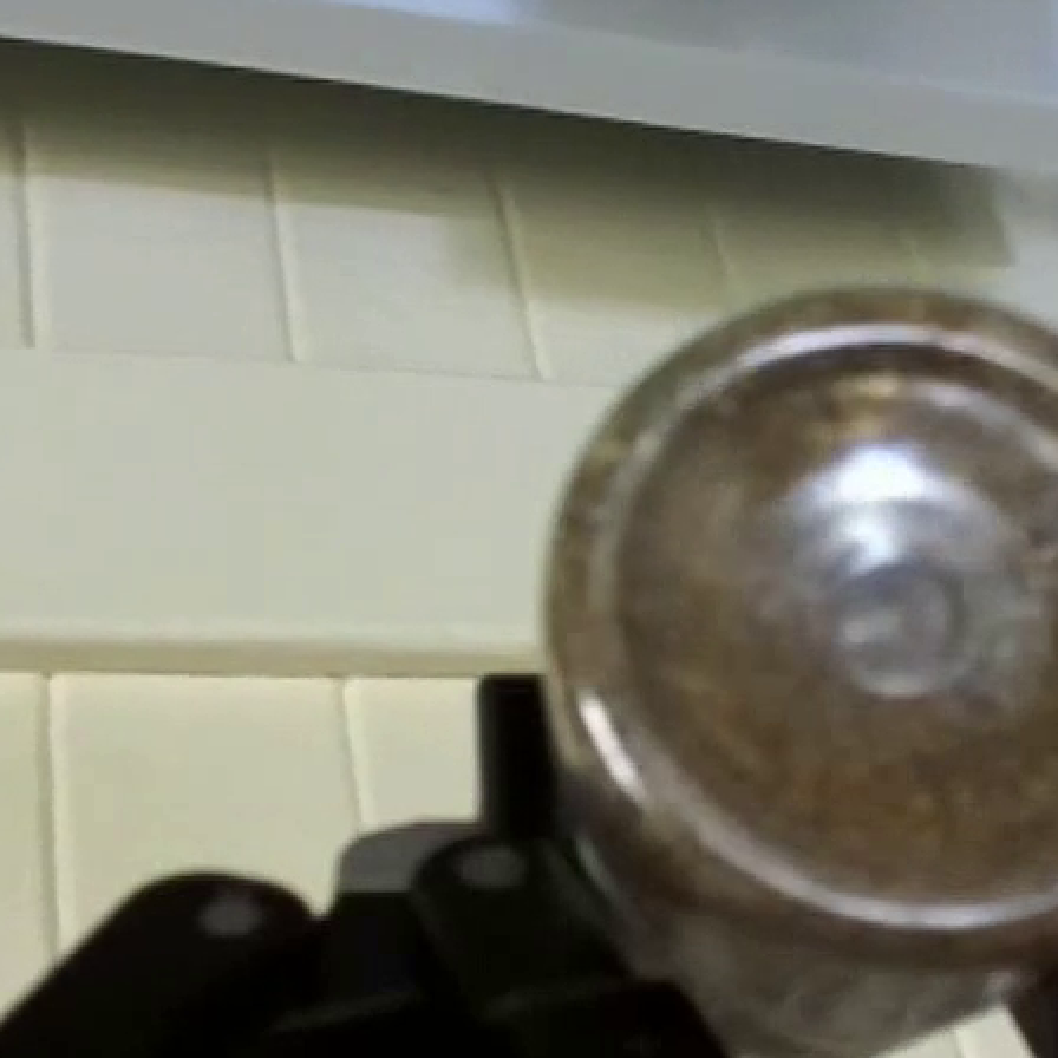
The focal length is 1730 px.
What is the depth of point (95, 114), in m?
0.582
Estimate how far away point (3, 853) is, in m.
0.436
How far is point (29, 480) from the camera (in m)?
0.481
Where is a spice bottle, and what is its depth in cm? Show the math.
Location: (912, 619)
Edges: (737, 317), (1046, 965)
Apparent span = sqrt((1046 - 737)^2 + (965 - 317)^2) = 718 px
Physical span: about 4.8 cm
Depth = focal length * physical span / apparent span = 1730 * 4.8 / 718 = 11.6 cm
